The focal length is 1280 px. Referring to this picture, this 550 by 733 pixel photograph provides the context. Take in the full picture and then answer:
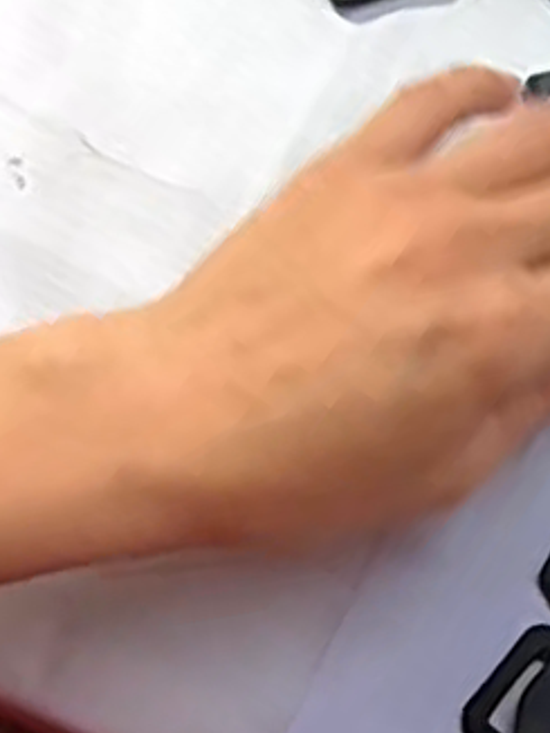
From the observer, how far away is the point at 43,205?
1.081 feet

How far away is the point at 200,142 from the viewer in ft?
1.086

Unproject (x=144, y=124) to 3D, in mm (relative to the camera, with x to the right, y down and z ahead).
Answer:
(-33, -61, 333)

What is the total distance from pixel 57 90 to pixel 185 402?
0.125 m

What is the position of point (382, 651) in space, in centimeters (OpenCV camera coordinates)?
(2.5, 6.5, 28.8)

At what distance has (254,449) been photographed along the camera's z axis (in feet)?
0.800

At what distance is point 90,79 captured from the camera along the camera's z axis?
337mm

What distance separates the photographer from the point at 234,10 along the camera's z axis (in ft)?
1.112

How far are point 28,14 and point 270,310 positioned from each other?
0.450 feet

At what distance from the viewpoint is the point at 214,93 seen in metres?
0.334

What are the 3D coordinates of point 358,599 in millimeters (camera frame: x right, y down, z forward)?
(19, 54, 291)

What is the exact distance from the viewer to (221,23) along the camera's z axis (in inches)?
13.33

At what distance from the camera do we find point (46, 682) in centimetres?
29.2

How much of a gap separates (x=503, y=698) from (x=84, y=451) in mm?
111

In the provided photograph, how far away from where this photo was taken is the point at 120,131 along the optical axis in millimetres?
332

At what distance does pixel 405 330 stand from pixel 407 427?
1.9cm

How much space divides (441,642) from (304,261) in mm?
96

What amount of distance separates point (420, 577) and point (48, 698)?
88 millimetres
